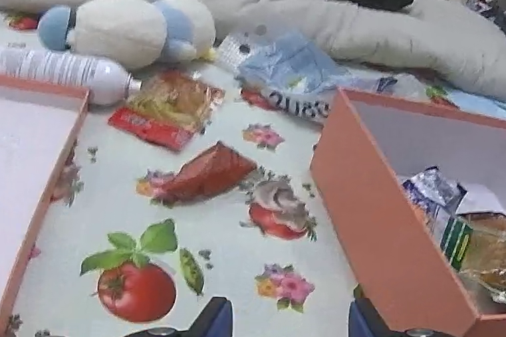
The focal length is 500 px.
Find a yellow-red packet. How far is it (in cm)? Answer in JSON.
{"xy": [169, 106], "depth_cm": 64.8}
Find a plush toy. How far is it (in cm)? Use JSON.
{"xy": [133, 29], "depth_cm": 60.4}
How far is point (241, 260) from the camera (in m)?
0.482
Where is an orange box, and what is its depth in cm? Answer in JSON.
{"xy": [399, 215], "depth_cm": 43.9}
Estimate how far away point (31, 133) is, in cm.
51.9
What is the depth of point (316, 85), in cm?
75.4
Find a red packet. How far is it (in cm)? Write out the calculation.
Location: (213, 172)
Edges: (191, 159), (215, 194)
Size in pixels = sqrt((215 - 191)**2 + (194 - 159)**2) = 42 px
Physical size ~ 4.8 cm
Depth = focal length * physical size / size in pixels = 500 * 4.8 / 42 = 57.1 cm
